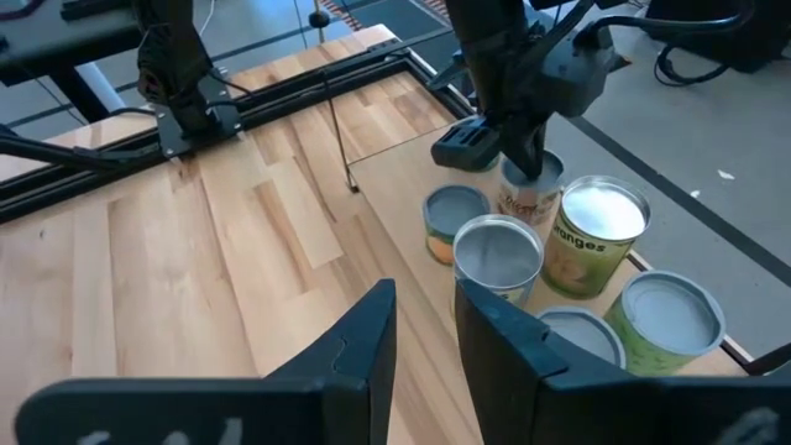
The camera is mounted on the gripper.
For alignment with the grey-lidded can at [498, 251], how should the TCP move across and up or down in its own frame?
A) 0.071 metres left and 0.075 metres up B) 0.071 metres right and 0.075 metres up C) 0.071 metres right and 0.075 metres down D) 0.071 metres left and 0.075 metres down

C

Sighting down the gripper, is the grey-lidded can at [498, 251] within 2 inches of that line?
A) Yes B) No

B

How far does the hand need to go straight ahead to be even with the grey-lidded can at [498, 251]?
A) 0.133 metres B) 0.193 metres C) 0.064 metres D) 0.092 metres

B

